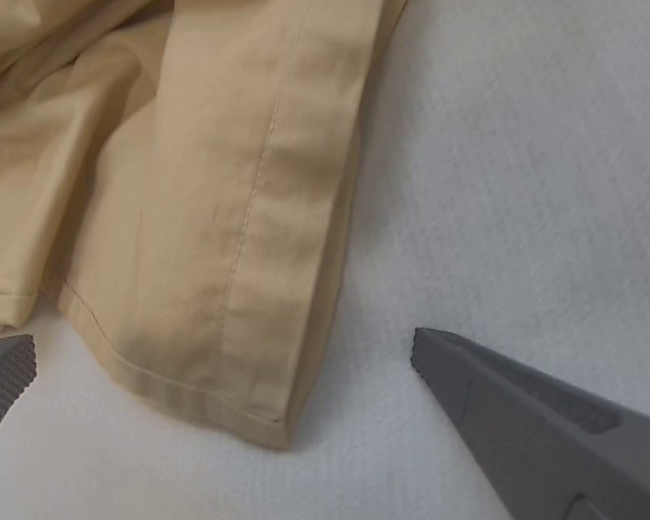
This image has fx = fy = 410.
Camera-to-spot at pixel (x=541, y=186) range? about 0.085 meters
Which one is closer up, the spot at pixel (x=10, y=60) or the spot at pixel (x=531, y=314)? the spot at pixel (x=531, y=314)
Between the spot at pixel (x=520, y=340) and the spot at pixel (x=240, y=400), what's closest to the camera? the spot at pixel (x=520, y=340)
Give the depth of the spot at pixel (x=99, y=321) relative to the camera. about 0.143 meters
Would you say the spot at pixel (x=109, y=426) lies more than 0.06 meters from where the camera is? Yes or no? yes
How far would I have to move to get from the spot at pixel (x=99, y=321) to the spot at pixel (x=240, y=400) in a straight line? about 0.073 meters
